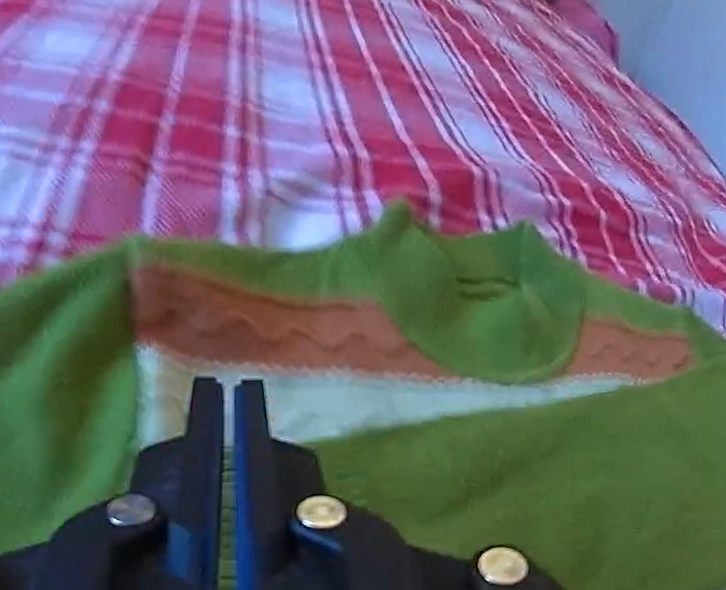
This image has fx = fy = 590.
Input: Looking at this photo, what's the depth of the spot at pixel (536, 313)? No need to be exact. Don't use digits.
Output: Twenty-nine centimetres
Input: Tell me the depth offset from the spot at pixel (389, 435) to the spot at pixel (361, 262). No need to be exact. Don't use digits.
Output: Seven centimetres
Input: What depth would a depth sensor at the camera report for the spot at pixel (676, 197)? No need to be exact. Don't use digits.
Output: Fifty-five centimetres
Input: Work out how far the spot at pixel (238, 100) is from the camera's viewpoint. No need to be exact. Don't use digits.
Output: Thirty-six centimetres
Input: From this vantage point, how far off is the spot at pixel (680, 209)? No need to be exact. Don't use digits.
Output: Fifty-three centimetres
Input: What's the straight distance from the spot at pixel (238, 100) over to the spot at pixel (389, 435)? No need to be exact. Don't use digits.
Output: Twenty-five centimetres
